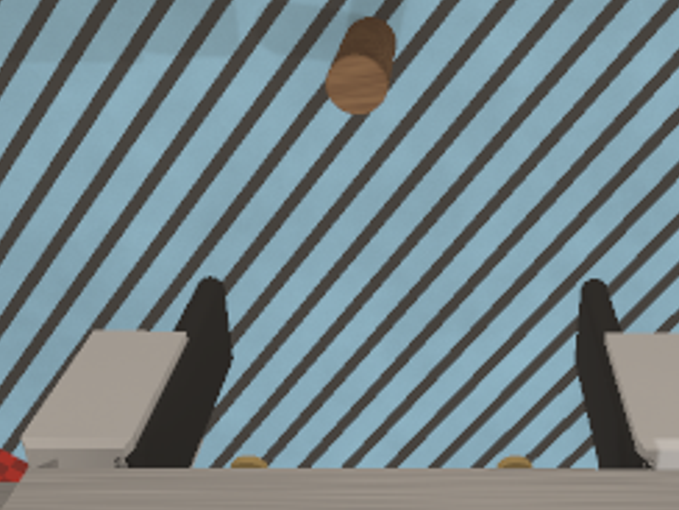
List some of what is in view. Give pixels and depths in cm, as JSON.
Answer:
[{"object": "cylinder", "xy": [363, 68], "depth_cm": 24.6}]

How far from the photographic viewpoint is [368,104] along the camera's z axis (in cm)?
25.2

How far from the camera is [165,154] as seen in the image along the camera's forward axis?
0.331 metres

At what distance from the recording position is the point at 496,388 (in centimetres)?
37.2

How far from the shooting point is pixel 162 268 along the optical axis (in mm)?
359

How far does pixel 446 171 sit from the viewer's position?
1.050 ft

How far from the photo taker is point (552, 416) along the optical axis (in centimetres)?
37.7

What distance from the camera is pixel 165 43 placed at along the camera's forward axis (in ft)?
1.008
